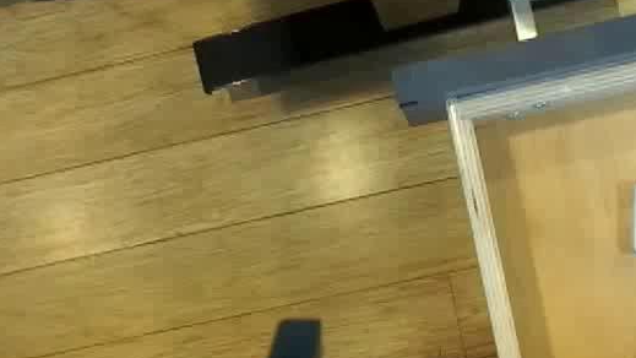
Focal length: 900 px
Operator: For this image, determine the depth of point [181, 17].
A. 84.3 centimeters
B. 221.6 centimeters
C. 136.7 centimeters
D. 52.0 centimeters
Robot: C. 136.7 centimeters
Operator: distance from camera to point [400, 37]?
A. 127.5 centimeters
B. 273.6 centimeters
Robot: A. 127.5 centimeters
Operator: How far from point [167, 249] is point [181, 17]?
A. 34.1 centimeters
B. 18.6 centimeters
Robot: A. 34.1 centimeters
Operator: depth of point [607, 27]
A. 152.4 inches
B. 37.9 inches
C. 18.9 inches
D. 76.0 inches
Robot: C. 18.9 inches
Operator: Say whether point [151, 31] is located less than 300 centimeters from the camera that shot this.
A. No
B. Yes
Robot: B. Yes
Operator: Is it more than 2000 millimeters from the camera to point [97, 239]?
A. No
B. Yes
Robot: A. No
